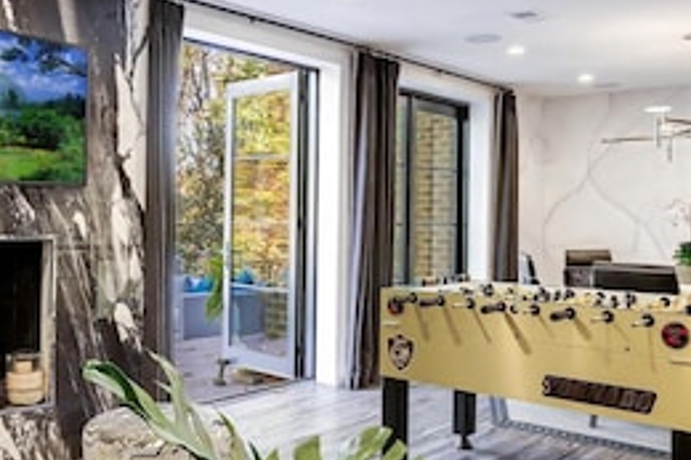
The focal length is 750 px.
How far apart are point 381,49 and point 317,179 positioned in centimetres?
118

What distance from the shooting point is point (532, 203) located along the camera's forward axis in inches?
334

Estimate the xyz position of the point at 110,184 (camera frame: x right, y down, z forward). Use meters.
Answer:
(-1.34, -0.26, 4.16)

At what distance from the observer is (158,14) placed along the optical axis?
14.4 feet

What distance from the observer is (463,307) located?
3611mm

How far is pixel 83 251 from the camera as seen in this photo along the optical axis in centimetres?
402

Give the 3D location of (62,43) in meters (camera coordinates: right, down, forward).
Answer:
(-1.51, -0.99, 3.89)

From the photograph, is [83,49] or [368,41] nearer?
[83,49]

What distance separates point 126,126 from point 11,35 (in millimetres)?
792

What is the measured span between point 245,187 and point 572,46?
2851 millimetres

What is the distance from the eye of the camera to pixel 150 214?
171 inches

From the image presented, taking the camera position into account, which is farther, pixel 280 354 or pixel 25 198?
pixel 280 354

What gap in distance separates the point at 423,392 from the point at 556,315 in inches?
102

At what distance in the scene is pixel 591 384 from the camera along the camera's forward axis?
10.5ft

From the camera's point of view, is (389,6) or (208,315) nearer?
(389,6)

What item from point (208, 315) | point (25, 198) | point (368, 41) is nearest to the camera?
point (25, 198)

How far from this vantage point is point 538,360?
337 cm

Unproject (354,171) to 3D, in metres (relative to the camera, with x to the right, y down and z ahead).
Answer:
(0.06, -0.46, 5.84)

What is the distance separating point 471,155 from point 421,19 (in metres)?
2.82

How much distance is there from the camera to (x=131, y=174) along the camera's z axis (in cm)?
426

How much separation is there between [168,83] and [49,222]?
3.60ft

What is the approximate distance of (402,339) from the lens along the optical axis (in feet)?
12.6

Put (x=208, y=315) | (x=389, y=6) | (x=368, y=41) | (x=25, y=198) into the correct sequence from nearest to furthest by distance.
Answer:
(x=25, y=198)
(x=389, y=6)
(x=368, y=41)
(x=208, y=315)
